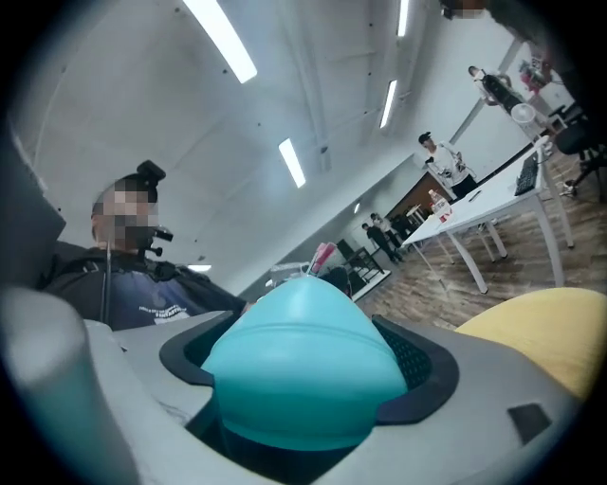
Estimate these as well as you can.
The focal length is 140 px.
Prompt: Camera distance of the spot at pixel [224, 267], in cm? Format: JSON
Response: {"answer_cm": 619.0}

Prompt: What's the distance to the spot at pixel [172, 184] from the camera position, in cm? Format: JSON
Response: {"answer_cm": 271.0}

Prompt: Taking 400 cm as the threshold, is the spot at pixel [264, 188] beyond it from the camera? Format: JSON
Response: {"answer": true}

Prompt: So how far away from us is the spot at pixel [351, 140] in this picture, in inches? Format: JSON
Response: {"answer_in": 183.9}

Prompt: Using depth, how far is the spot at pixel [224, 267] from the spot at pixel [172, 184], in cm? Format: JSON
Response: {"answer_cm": 436.6}

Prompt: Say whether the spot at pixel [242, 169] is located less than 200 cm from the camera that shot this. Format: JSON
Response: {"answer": false}

